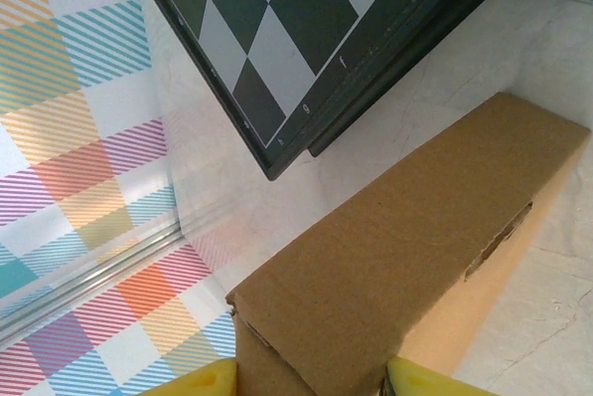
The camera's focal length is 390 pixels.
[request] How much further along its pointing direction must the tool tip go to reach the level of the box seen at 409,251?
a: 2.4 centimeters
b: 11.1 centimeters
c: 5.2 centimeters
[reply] a
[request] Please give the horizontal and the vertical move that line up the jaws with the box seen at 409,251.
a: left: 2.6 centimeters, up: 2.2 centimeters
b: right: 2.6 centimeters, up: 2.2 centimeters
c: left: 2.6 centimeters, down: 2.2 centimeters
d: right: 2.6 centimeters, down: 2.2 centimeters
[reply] b
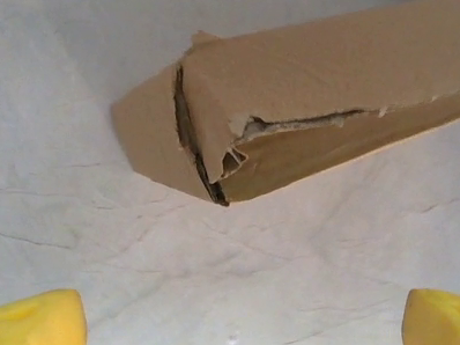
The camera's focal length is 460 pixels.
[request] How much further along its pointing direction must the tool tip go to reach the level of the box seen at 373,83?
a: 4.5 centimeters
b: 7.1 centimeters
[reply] a
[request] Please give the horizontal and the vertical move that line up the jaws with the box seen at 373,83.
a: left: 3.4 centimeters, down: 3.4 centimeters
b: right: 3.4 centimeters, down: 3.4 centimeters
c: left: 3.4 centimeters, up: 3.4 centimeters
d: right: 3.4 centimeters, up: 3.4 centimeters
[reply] d
